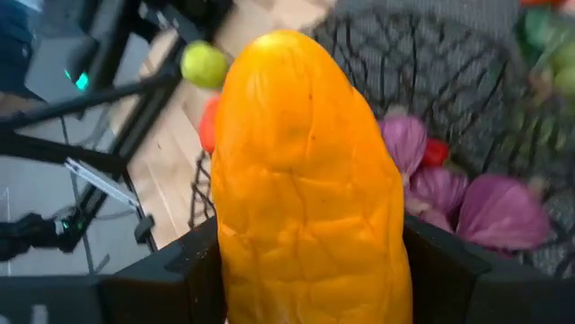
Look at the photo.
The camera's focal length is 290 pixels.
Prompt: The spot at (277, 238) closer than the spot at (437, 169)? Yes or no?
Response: yes

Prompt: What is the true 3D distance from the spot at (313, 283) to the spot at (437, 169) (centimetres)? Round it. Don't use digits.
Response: nineteen centimetres

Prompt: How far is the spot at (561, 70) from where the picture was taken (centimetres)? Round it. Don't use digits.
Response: twenty centimetres

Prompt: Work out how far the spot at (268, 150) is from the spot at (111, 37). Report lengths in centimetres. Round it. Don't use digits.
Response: eighty centimetres

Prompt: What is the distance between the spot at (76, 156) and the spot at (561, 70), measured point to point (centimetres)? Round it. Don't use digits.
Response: seventy centimetres

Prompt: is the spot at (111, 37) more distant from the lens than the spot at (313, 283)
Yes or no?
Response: yes

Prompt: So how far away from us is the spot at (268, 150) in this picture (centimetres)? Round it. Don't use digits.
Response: seven centimetres

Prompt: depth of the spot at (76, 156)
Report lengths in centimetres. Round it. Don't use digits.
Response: fifty-six centimetres

